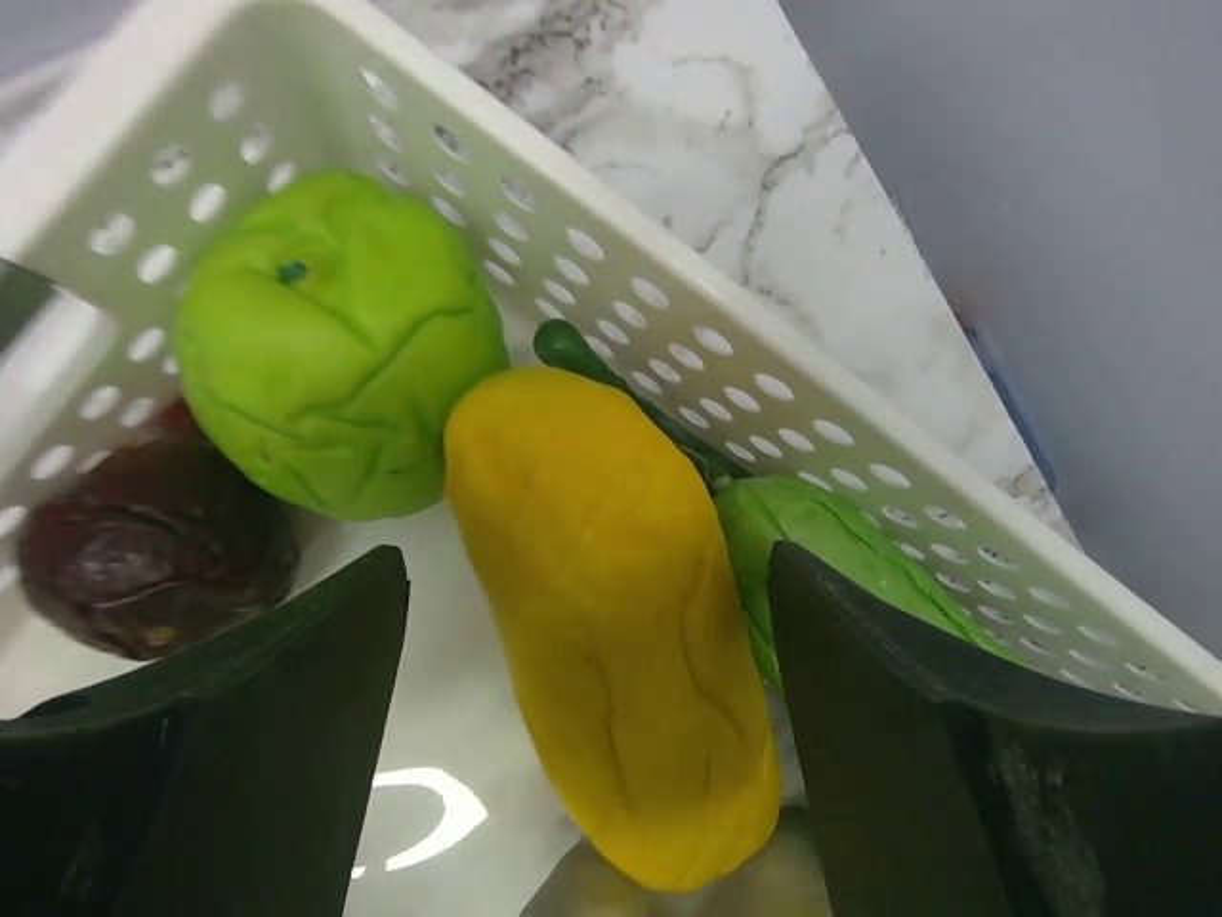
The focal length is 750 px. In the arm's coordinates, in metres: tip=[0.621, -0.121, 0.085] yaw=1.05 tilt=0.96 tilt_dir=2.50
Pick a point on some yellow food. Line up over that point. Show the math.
Yellow food: at (587, 516)
Going straight down, the gripper lands at: (585, 561)
Gap right in the picture ≈ -0.003 m
Gap up in the picture ≈ 0.009 m
Picture right, in the arm's axes = (cos(yaw), sin(yaw)) = (cos(1.05), sin(1.05)) = (0.498, 0.867)
Picture up, in the arm's axes = (-sin(yaw), cos(yaw)) = (-0.867, 0.498)
Move = gap right * picture right + gap up * picture up = -0.003 * (0.498, 0.867) + 0.009 * (-0.867, 0.498) = (-0.009, 0.002) m
New position = tip + move = (0.621, -0.121) + (-0.009, 0.002) = (0.612, -0.119) m
Length of the move = sqrt((-0.009)^2 + 0.002^2) = 0.009 m
Lined up before the move (within 0.02 m)? 0.009 < 0.02, so yes
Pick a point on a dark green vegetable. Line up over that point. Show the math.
Dark green vegetable: at (562, 348)
Going straight down, the gripper lands at: (585, 561)
Gap right in the picture ≈ -0.002 m
Gap up in the picture ≈ 0.048 m
Picture right, in the arm's axes = (cos(yaw), sin(yaw)) = (cos(1.05), sin(1.05)) = (0.498, 0.867)
Picture up, in the arm's axes = (-sin(yaw), cos(yaw)) = (-0.867, 0.498)
Move = gap right * picture right + gap up * picture up = -0.002 * (0.498, 0.867) + 0.048 * (-0.867, 0.498) = (-0.043, 0.022) m
New position = tip + move = (0.621, -0.121) + (-0.043, 0.022) = (0.578, -0.099) m
Length of the move = sqrt((-0.043)^2 + 0.022^2) = 0.048 m
Lined up before the move (within 0.02 m)? 0.048 >= 0.02, so no
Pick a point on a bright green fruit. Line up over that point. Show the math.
Bright green fruit: at (337, 316)
Going straight down, the gripper lands at: (585, 561)
Gap right in the picture ≈ -0.045 m
Gap up in the picture ≈ 0.044 m
Picture right, in the arm's axes = (cos(yaw), sin(yaw)) = (cos(1.05), sin(1.05)) = (0.498, 0.867)
Picture up, in the arm's axes = (-sin(yaw), cos(yaw)) = (-0.867, 0.498)
Move = gap right * picture right + gap up * picture up = -0.045 * (0.498, 0.867) + 0.044 * (-0.867, 0.498) = (-0.061, -0.017) m
New position = tip + move = (0.621, -0.121) + (-0.061, -0.017) = (0.560, -0.138) m
Length of the move = sqrt((-0.061)^2 + (-0.017)^2) = 0.063 m
Lined up before the move (within 0.02 m)? 0.063 >= 0.02, so no
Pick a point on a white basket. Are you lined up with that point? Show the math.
White basket: at (210, 100)
Going straight down, the gripper lands at: (585, 561)
Gap right in the picture ≈ -0.064 m
Gap up in the picture ≈ 0.077 m
Picture right, in the arm's axes = (cos(yaw), sin(yaw)) = (cos(1.05), sin(1.05)) = (0.498, 0.867)
Picture up, in the arm's axes = (-sin(yaw), cos(yaw)) = (-0.867, 0.498)
Move = gap right * picture right + gap up * picture up = -0.064 * (0.498, 0.867) + 0.077 * (-0.867, 0.498) = (-0.099, -0.017) m
New position = tip + move = (0.621, -0.121) + (-0.099, -0.017) = (0.522, -0.138) m
Length of the move = sqrt((-0.099)^2 + (-0.017)^2) = 0.100 m
Lined up (within 0.02 m)? 0.100 >= 0.02, so no
